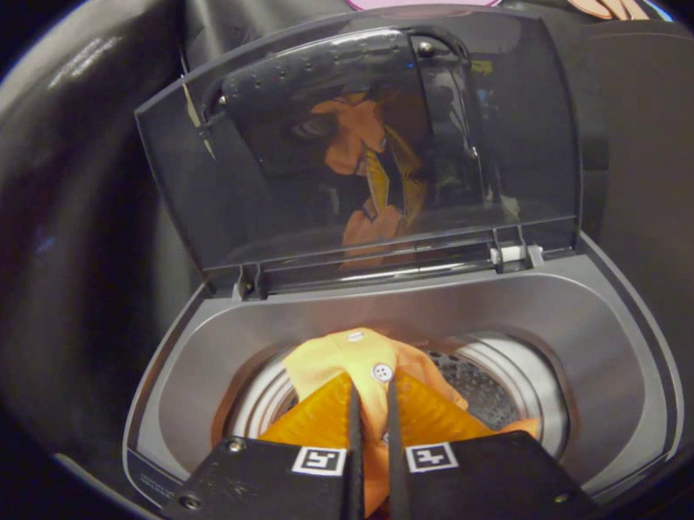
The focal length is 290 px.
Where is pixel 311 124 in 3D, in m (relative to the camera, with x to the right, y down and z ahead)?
(-0.028, -0.108, 0.180)

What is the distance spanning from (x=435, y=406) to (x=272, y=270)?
18.6 centimetres

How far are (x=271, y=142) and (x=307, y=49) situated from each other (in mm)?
84

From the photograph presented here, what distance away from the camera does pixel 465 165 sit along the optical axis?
18.2 cm

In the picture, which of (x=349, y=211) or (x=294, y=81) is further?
(x=349, y=211)

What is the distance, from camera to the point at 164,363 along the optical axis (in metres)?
0.19

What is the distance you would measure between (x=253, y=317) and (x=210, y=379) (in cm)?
7.5

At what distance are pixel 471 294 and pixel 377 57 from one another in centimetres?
19.1

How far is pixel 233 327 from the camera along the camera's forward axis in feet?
0.73

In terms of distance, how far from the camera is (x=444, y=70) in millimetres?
142

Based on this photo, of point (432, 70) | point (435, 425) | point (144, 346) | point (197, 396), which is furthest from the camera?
point (144, 346)

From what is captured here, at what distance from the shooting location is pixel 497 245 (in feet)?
0.63

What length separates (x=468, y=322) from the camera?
18.6cm

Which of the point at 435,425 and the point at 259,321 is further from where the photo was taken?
the point at 259,321

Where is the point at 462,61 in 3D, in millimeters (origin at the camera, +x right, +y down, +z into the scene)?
(72, -153, 136)

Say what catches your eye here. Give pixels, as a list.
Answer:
- small grey top-loading washing machine (598,340)
- orange garment (344,358)
- metal drum wall (493,402)

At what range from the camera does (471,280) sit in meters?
0.17

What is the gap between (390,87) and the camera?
0.15 meters
